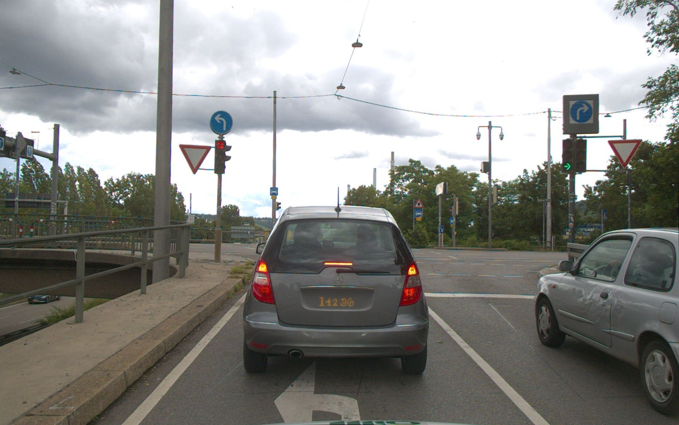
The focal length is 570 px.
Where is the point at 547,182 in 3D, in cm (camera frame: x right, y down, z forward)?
(1770, -222, 4998)

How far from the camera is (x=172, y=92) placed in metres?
11.6

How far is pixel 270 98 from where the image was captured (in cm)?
4652

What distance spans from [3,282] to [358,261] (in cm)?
1645

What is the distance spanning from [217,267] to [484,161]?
62.5 ft

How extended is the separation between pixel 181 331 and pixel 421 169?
71.2 metres

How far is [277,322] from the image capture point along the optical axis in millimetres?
4990

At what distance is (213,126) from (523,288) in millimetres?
8765

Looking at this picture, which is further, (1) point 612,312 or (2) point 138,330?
(2) point 138,330

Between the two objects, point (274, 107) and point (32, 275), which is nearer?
point (32, 275)

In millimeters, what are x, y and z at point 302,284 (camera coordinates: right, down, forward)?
(-376, 640, 5050)

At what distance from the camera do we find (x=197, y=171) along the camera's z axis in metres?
15.0

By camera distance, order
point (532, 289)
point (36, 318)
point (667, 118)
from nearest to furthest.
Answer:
1. point (532, 289)
2. point (667, 118)
3. point (36, 318)

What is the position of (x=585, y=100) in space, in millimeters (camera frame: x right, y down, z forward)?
(6480, -2795, 15402)

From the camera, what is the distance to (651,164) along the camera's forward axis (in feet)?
55.0

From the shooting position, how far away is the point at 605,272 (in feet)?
19.0

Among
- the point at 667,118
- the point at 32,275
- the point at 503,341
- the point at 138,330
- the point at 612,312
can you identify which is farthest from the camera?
the point at 667,118

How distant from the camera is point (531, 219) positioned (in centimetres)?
4972

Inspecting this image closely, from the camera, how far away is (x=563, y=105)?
15.5 m

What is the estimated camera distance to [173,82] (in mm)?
11686

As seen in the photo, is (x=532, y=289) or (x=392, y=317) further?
(x=532, y=289)

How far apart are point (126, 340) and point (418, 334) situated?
3022 mm

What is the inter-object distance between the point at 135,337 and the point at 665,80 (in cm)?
1910
